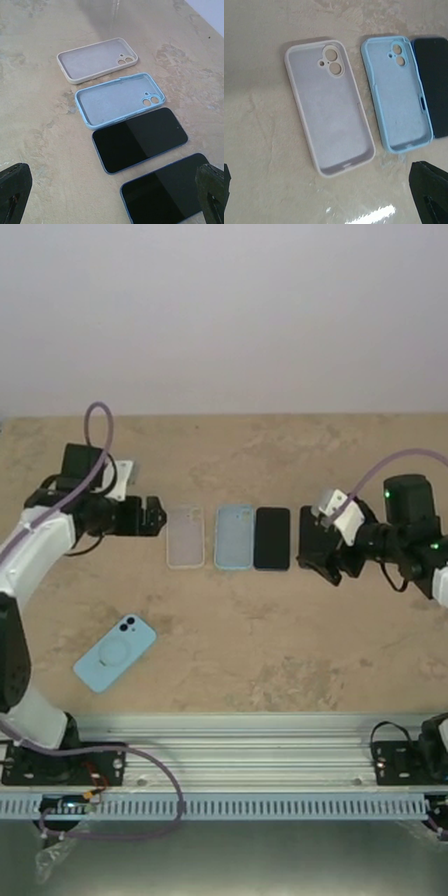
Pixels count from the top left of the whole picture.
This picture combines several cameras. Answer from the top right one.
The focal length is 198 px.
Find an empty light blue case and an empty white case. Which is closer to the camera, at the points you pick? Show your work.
Empty light blue case: at (396, 93), depth ≈ 26.3 cm
Empty white case: at (328, 105), depth ≈ 23.4 cm
Comparison: 23.4 < 26.3
Answer: empty white case
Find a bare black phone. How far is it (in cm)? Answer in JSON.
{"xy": [439, 85], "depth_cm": 28.3}
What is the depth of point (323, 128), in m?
0.228
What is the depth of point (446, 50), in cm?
29.6
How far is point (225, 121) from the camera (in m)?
0.197
